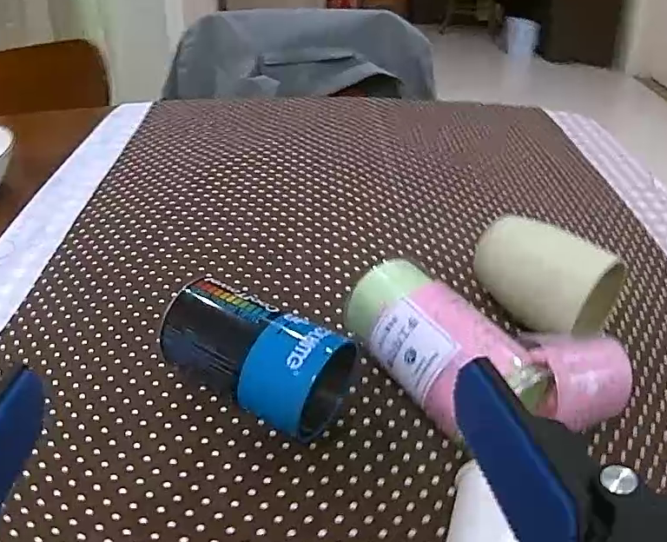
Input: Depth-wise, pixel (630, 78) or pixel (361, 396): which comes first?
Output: Pixel (361, 396)
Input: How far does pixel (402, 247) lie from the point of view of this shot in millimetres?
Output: 474 millimetres
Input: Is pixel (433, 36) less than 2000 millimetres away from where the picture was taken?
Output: No
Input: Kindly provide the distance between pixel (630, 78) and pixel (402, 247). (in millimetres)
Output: 3898 millimetres
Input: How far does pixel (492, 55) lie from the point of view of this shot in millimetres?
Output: 3560 millimetres
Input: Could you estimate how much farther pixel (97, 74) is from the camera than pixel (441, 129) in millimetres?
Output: 175 millimetres
